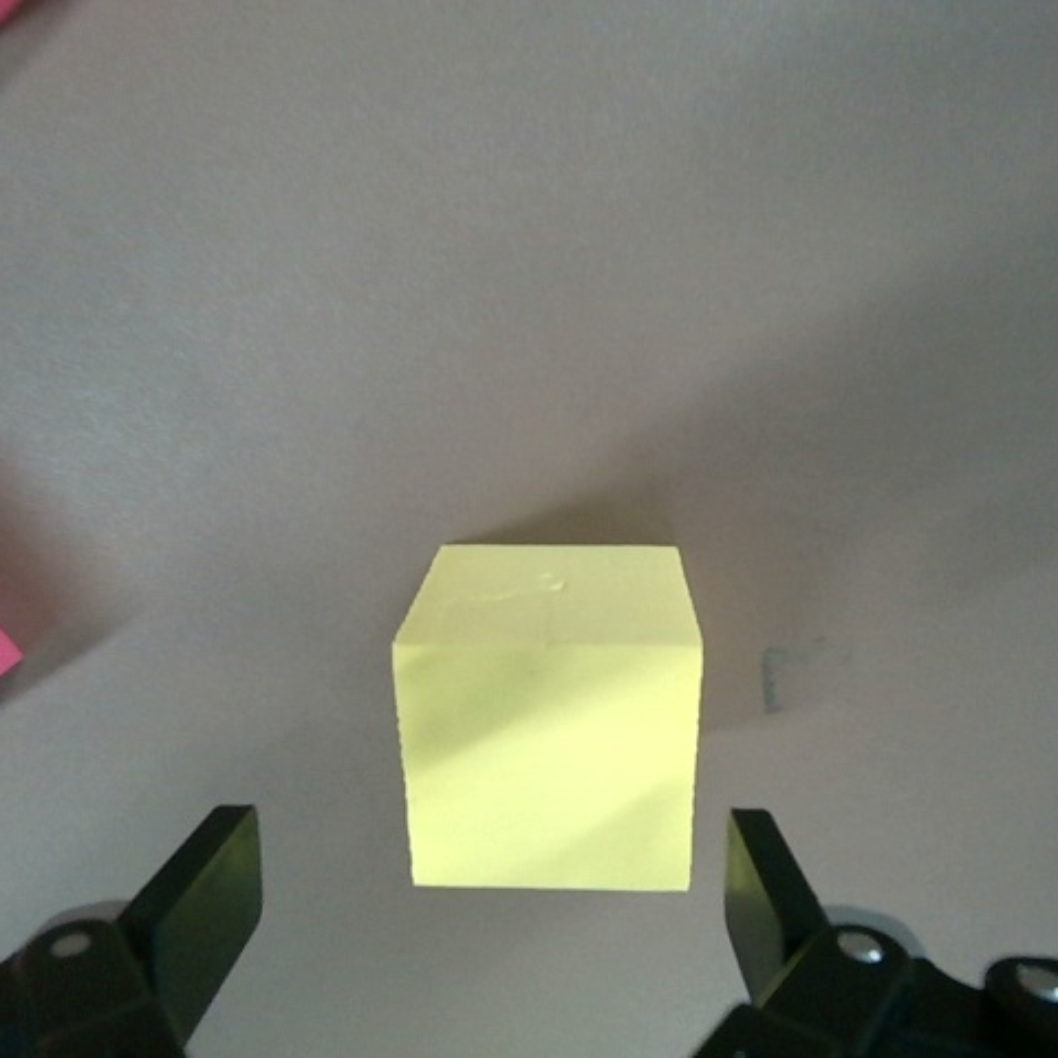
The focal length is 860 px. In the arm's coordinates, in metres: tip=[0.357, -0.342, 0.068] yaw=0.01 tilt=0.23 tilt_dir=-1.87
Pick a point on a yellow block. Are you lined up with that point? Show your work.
Yellow block: at (547, 719)
Going straight down, the gripper lands at: (502, 803)
Error right in the picture ≈ 0.010 m
Error up in the picture ≈ 0.021 m
Picture right, in the arm's axes = (cos(yaw), sin(yaw)) = (cos(0.01), sin(0.01)) = (1.000, 0.010)
Picture up, in the arm's axes = (-sin(yaw), cos(yaw)) = (-0.010, 1.000)
Move = error right · picture right + error up · picture up = 0.010 · (1.000, 0.010) + 0.021 · (-0.010, 1.000) = (0.010, 0.021) m
Target = tip + move = (0.357, -0.342) + (0.010, 0.021) = (0.367, -0.321) m
Length of the move = √(0.010² + 0.021²) = 0.023 m
Lined up (within 0.02 m)? 0.023 ≥ 0.02, so no
